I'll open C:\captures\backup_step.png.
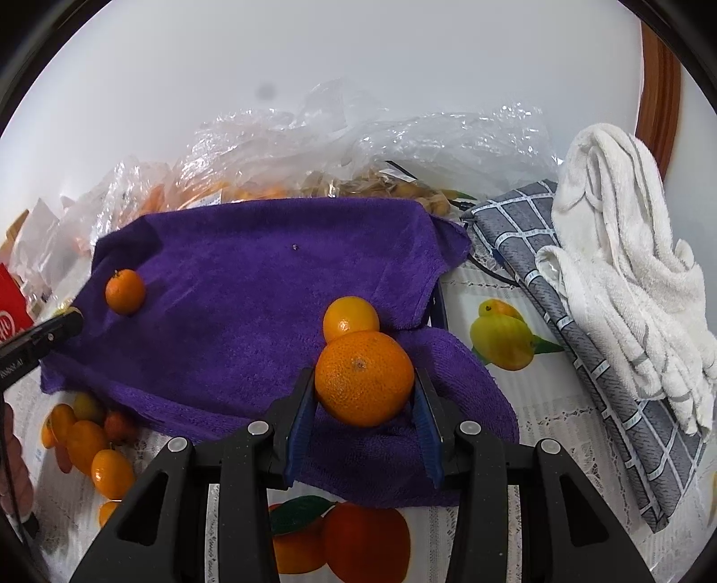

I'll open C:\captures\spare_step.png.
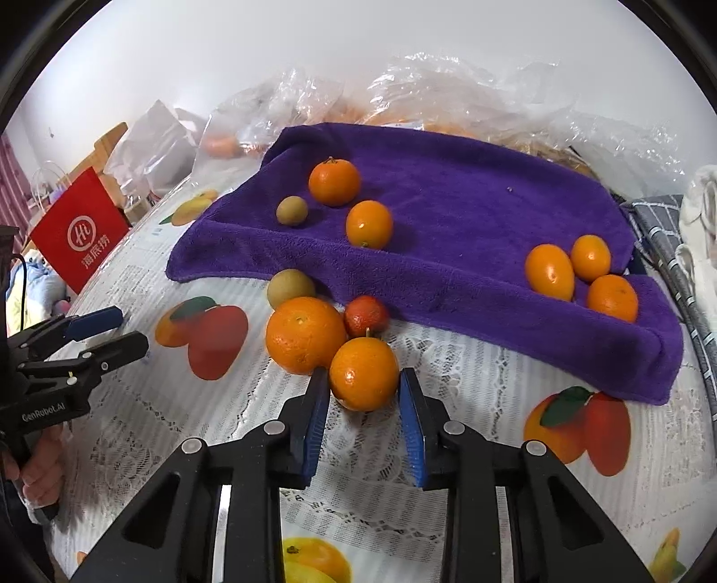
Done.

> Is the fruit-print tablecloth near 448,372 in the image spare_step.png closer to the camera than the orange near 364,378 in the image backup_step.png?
No.
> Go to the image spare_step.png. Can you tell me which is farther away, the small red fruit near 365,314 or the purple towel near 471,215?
The purple towel.
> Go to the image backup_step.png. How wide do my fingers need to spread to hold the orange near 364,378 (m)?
0.04 meters.
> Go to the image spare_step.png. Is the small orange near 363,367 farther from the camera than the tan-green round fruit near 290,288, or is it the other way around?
The tan-green round fruit.
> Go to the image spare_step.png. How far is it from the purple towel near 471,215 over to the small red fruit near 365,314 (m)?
0.13 meters.
